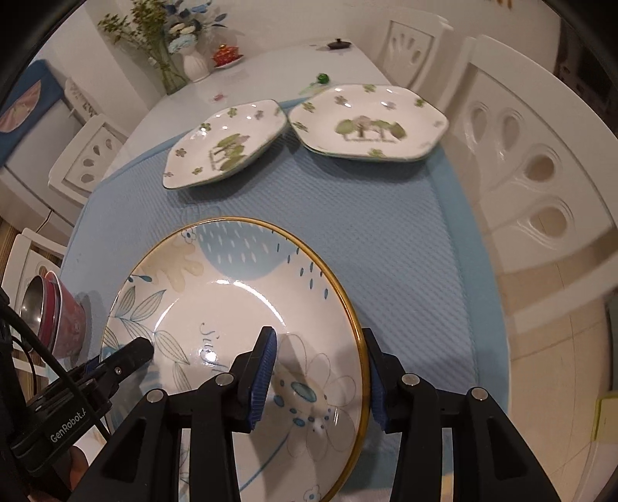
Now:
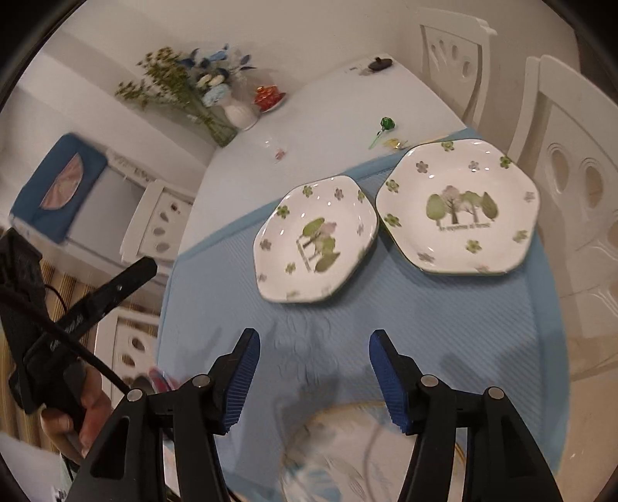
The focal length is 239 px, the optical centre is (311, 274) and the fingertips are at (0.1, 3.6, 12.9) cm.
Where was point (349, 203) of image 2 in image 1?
[266, 120]
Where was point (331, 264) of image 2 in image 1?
[234, 163]
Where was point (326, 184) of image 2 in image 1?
[251, 107]
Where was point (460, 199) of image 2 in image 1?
[370, 124]
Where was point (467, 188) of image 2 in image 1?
[380, 118]
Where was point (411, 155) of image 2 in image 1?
[333, 90]
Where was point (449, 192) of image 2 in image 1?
[361, 119]
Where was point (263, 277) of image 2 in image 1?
[169, 174]
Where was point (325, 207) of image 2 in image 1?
[244, 124]
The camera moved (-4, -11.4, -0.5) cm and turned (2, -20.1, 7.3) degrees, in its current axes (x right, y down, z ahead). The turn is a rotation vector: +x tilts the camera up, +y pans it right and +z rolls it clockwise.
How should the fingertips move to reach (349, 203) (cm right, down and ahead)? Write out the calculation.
In image 1: (266, 120)
Lens distortion: too large to triangulate
Depth ≈ 31.4 cm
Right of the camera ≈ 5.3 cm
Down from the camera ≈ -9.7 cm
From the fingertips = (right, down, depth) - fingertips = (5.3, -9.7, 31.4) - (0.1, 3.6, 12.9) = (5.2, -13.3, 18.5) cm
Is that point where the fingertips would close? no
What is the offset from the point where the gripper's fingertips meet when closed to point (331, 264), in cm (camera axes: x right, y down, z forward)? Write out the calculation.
In image 1: (234, 163)
Lens distortion: too large to triangulate
Depth ≈ 30.4 cm
Right of the camera = (x - centre x) × depth / focal length = (331 - 311) × 30.4 / 239 = 2.5 cm
Down from the camera = (y - centre y) × depth / focal length = (264 - 274) × 30.4 / 239 = -1.3 cm
From the fingertips = (right, down, depth) - fingertips = (2.5, -1.3, 30.4) - (0.1, 3.6, 12.9) = (2.4, -4.9, 17.5) cm
Is that point where the fingertips would close? no
